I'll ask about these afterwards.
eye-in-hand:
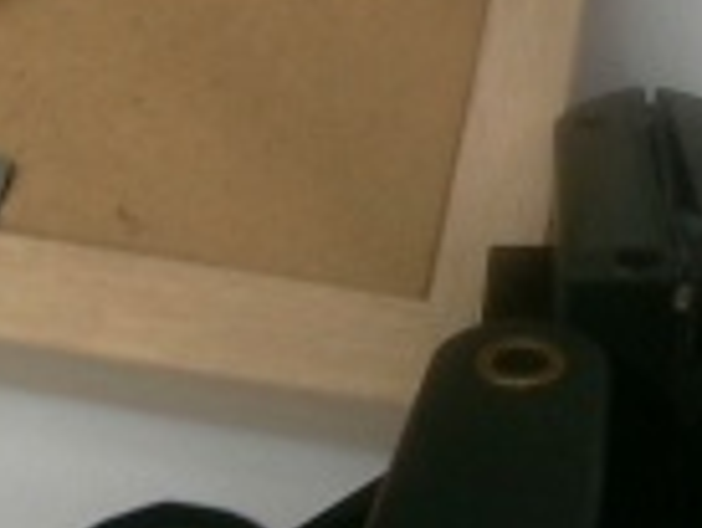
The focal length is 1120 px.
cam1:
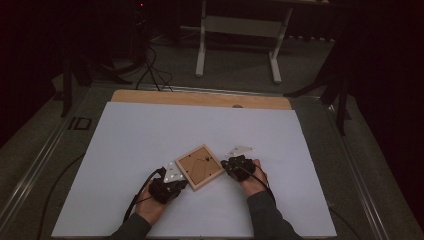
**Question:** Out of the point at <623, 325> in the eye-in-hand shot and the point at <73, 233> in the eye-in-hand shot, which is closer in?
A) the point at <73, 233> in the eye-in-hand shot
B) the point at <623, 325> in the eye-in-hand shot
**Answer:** B

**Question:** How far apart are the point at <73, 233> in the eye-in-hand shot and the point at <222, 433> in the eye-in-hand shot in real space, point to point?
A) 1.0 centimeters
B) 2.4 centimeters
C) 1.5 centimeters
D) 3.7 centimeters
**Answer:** D

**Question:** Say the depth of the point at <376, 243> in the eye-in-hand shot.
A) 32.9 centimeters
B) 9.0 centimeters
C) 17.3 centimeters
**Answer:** B

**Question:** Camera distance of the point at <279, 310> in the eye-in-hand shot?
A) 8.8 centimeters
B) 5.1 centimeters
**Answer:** A

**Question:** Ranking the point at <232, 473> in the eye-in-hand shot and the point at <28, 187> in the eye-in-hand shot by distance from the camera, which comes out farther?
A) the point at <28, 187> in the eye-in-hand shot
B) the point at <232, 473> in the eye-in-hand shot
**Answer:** B

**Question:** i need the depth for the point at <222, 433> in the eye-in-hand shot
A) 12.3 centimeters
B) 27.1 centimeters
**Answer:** A

